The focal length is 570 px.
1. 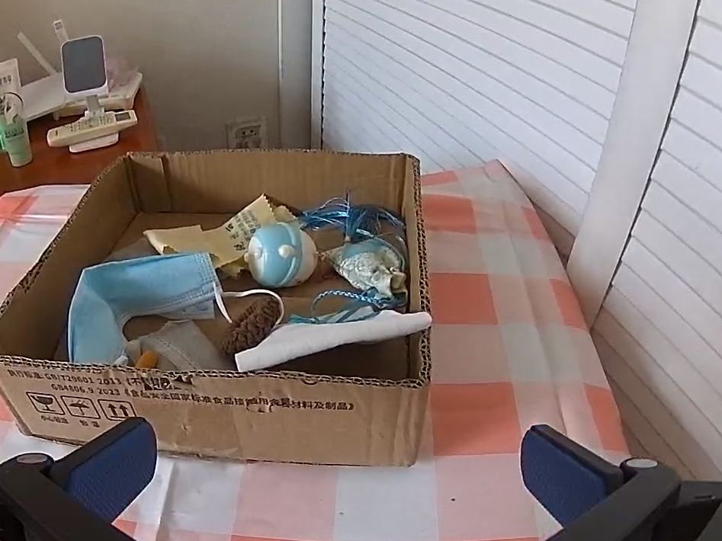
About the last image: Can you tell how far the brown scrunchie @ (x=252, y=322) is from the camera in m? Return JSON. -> {"result_m": 0.361}
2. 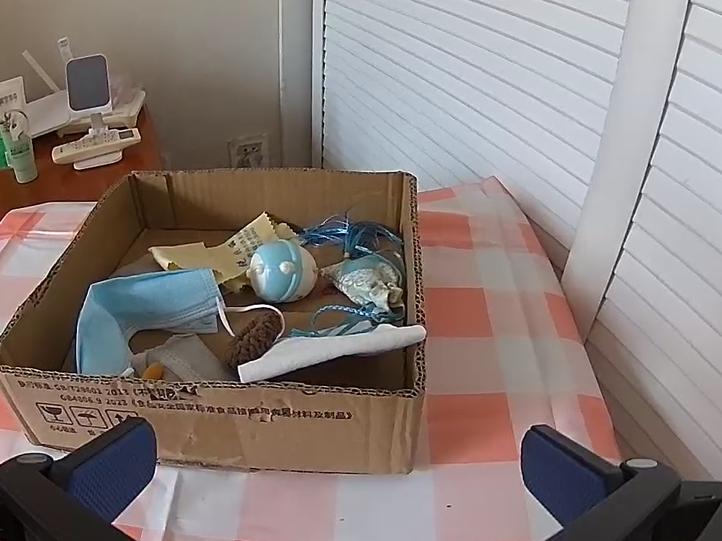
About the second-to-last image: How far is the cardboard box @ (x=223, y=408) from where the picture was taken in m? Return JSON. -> {"result_m": 0.280}
